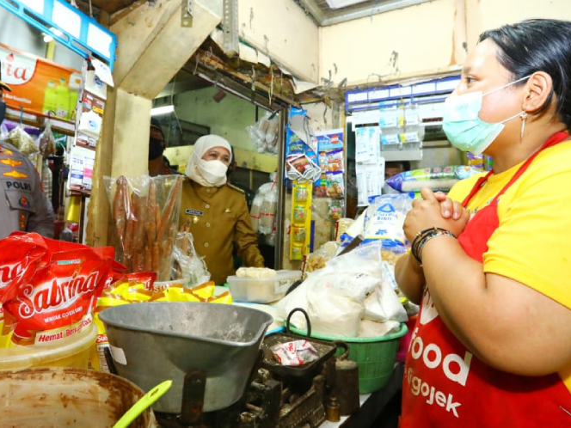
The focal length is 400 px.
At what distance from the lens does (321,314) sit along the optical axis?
1509 mm

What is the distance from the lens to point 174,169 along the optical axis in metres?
5.36

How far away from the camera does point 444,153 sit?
13.7 feet

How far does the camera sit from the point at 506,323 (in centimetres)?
77

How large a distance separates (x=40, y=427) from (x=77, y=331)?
1.13ft

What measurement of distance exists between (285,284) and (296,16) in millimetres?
2645

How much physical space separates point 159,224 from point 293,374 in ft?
3.56

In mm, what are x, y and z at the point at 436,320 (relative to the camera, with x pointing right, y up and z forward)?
(382, -273, 1082)

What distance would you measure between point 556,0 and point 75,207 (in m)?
3.87

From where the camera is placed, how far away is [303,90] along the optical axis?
3803mm

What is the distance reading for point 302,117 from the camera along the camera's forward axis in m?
4.10

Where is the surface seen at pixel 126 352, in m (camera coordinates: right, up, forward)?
(-0.31, -0.27, 0.74)

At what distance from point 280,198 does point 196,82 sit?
2304mm

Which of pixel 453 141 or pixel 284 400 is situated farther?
pixel 453 141

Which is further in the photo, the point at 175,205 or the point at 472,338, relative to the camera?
the point at 175,205

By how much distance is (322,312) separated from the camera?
1.51 meters

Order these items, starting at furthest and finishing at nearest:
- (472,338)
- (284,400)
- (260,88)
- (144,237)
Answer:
(260,88)
(144,237)
(284,400)
(472,338)

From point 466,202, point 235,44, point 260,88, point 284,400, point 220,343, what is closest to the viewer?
point 220,343

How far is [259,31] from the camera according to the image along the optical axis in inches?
127

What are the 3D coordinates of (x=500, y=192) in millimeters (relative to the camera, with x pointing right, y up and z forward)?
(530, 53, 1070)

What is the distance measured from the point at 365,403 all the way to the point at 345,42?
3601 mm

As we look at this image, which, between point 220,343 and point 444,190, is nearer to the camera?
point 220,343

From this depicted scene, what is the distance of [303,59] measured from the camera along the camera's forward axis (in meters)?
3.90
